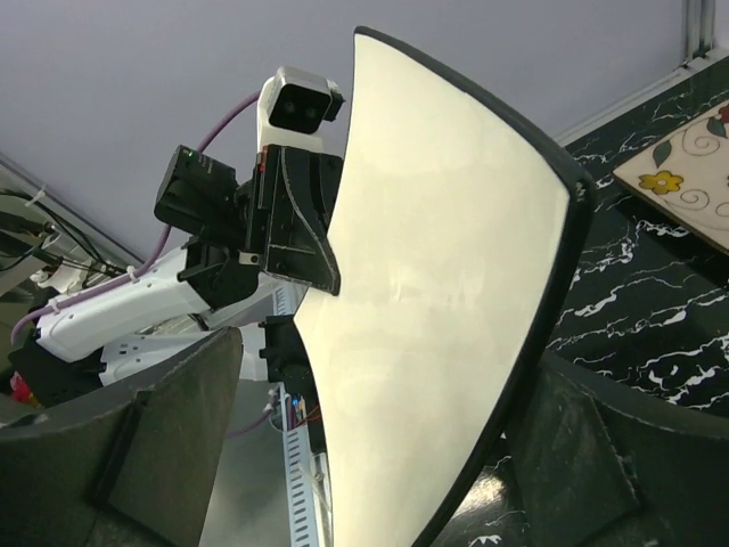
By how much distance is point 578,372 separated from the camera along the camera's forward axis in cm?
10.0

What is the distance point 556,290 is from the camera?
99mm

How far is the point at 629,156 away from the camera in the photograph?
65.6 centimetres

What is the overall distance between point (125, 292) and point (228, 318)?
17.76 inches

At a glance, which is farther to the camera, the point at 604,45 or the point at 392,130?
the point at 604,45

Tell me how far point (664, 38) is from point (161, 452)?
0.929 m

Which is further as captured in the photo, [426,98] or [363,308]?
[363,308]

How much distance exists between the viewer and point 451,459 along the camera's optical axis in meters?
0.134

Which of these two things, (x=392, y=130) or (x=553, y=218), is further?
(x=392, y=130)

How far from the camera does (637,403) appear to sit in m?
0.081

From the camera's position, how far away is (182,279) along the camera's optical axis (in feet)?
1.454

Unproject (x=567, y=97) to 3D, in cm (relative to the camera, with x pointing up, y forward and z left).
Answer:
(31.4, 76.7, -34.5)

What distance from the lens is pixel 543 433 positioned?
103 mm

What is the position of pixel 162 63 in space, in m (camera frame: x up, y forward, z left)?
(0.296, 0.609, 0.285)

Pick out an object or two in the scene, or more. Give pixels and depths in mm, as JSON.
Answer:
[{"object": "plate", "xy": [444, 319], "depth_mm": 149}]

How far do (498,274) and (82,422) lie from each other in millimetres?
96

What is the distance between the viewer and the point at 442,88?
14.8 cm

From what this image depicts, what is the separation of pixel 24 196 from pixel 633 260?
880 millimetres
